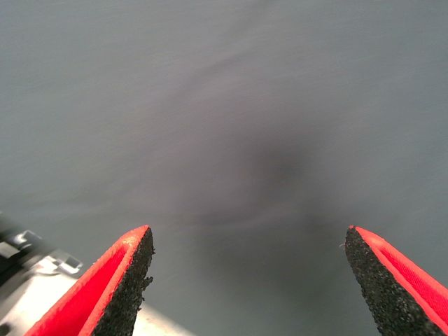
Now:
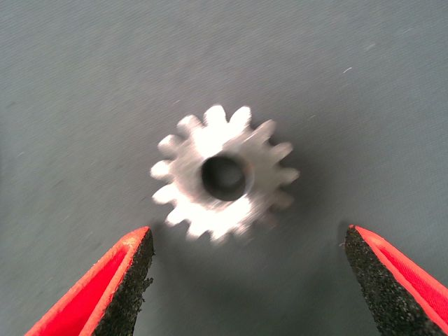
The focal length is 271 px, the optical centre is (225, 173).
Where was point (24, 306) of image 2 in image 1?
out of view
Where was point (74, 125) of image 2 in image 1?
out of view
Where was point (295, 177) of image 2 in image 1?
moved
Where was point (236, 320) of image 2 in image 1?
out of view
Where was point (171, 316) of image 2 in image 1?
out of view
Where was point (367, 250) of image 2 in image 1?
on the gripper
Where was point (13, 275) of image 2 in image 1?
out of view
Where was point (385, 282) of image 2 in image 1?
on the gripper
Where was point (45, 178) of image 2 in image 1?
out of view
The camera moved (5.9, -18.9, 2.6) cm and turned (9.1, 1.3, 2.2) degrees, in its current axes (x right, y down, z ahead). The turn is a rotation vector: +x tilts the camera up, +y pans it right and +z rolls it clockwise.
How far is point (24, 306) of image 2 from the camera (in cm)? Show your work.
Same point in image 1: out of view, so can't triangulate
Depth ≈ 11.3 cm
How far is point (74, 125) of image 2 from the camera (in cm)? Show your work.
Same point in image 1: out of view, so can't triangulate
Depth ≈ 10.1 cm
